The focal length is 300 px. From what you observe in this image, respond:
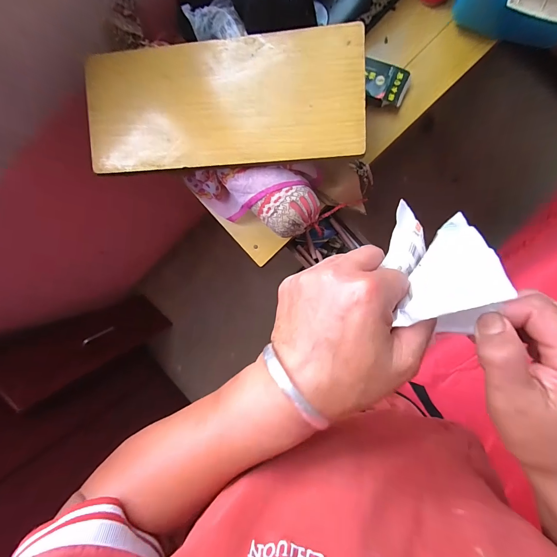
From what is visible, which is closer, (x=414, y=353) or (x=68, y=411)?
(x=414, y=353)

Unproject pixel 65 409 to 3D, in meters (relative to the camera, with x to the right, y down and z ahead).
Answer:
(-0.602, 0.370, 0.843)

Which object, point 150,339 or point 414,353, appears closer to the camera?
point 414,353

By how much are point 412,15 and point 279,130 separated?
31.9 centimetres

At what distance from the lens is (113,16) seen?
47.9cm

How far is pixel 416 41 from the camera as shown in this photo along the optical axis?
494 mm

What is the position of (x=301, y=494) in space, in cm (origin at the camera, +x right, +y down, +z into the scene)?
(1.4, 13.5, 18.6)

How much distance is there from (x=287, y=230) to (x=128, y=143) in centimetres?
29.0

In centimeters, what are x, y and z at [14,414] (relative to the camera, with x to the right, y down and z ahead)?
(-70.7, 36.5, 79.9)

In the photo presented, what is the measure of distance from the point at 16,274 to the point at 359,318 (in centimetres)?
107.4

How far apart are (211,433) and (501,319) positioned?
0.667ft

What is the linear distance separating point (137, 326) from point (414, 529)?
1275 mm

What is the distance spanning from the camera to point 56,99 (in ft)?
1.92

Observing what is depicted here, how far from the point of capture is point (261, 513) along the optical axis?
0.17 meters

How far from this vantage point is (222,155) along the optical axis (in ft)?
1.48

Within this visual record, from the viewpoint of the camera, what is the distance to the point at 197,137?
45.1 cm

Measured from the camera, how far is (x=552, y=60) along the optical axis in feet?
3.29

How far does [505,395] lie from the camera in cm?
17.7

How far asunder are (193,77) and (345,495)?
53.8 cm

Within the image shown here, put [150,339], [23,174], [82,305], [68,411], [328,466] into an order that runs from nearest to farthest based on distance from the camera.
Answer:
[328,466], [23,174], [68,411], [82,305], [150,339]

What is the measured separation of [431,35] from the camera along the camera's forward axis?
0.49 m

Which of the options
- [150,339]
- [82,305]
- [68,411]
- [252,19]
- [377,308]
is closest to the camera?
[377,308]

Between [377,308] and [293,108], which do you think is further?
[293,108]
